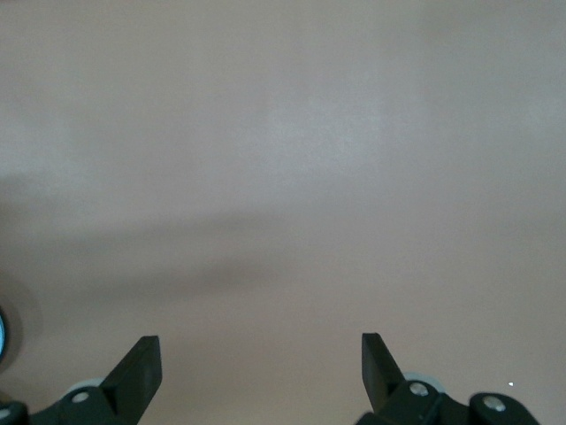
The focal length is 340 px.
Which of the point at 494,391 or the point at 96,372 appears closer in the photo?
the point at 96,372

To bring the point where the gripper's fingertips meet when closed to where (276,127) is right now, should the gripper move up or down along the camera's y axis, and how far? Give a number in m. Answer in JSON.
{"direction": "up", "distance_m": 0.208}

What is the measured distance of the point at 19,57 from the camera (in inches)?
21.98

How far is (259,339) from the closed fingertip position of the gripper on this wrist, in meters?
0.504

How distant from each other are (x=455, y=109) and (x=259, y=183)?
0.369 meters

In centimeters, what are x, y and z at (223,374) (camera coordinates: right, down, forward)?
(-11.6, 30.1, 64.0)

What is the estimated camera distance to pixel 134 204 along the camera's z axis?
0.596 meters

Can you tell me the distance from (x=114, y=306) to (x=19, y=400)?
9.89 inches

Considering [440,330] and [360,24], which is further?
[440,330]

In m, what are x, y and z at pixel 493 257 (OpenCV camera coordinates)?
(0.392, 0.081, 0.637)

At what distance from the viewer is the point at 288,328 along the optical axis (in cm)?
63.6

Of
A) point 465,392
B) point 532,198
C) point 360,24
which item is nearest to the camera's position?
point 360,24

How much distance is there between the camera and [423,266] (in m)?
0.633

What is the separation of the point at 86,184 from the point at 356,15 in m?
0.546

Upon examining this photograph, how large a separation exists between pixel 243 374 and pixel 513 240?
0.565 m

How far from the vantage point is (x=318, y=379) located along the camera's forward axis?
65.1 cm

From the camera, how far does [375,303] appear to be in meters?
0.638

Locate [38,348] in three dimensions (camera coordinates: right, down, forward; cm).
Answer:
(-45.0, 24.5, 61.8)

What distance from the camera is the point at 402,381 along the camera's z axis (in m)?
0.115

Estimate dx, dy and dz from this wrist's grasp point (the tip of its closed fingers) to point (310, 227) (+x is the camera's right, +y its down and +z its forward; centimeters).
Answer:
(5.7, -3.5, 45.1)

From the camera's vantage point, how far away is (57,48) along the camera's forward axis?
0.559 metres

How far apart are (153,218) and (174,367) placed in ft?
0.927

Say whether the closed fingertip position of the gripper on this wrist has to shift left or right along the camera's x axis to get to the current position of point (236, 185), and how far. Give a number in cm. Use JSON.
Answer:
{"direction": "left", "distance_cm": 7.4}

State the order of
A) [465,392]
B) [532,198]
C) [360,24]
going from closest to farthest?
1. [360,24]
2. [532,198]
3. [465,392]

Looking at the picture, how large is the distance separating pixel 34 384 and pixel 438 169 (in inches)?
32.93

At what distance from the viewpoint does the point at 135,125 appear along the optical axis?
1.902 ft

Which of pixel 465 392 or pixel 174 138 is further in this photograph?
pixel 465 392
